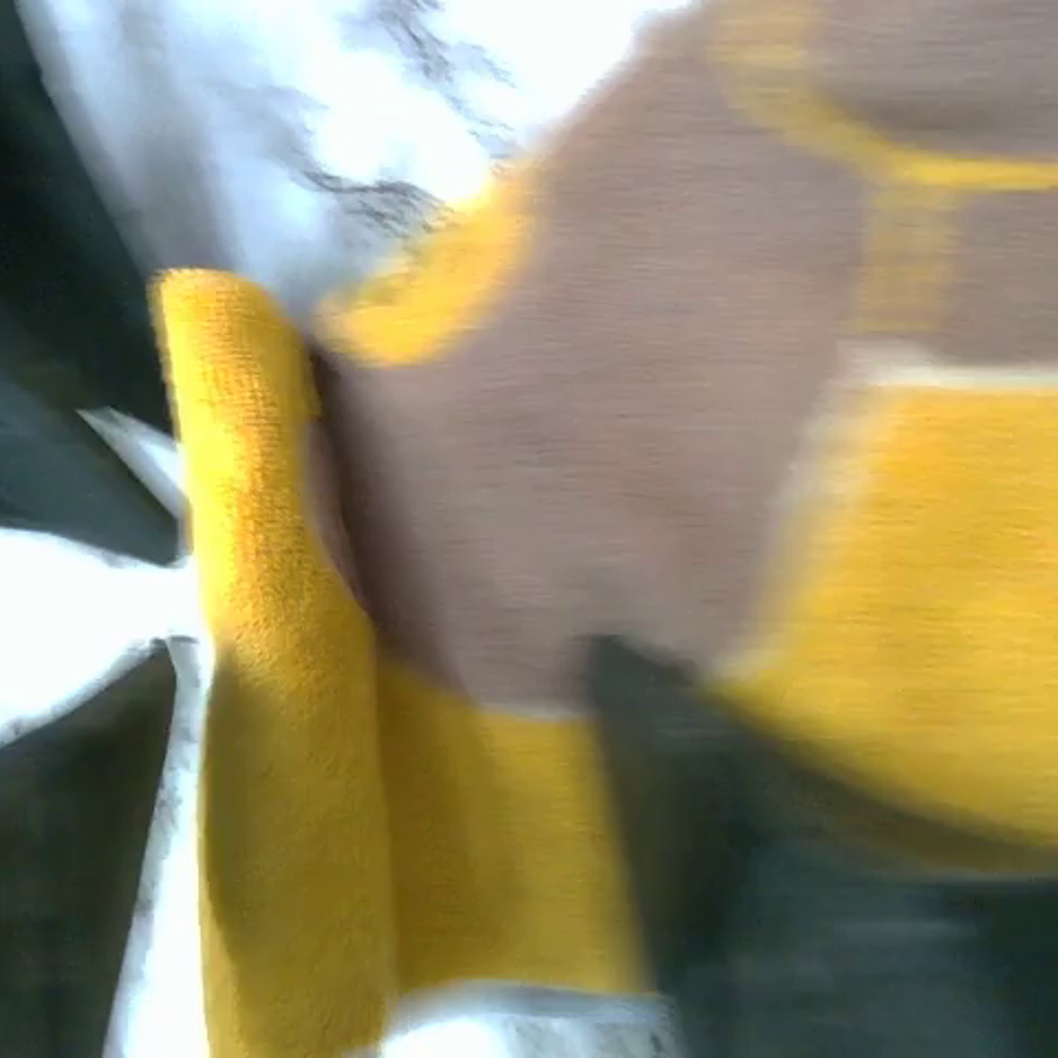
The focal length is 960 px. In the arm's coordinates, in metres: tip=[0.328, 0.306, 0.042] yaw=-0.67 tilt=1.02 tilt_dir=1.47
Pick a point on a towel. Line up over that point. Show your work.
Towel: pixel (845, 395)
Going straight down, the gripper lands at: (391, 653)
Error right in the image: about 0.063 m
Error up in the image: about 0.037 m
Image right, in the arm's axes = (cos(yaw), sin(yaw)) = (cos(-0.67), sin(-0.67)) = (0.784, -0.621)
Image up, in the arm's axes = (-sin(yaw), cos(yaw)) = (0.621, 0.784)
Move = error right * image right + error up * image up = 0.063 * (0.784, -0.621) + 0.037 * (0.621, 0.784) = (0.072, -0.010) m
Goal = tip + move = (0.328, 0.306) + (0.072, -0.010) = (0.400, 0.296) m
Length of the move = sqrt(0.072^2 + (-0.010)^2) = 0.073 m
Lined up before moving (within 0.02 m)? 0.073 >= 0.02, so no
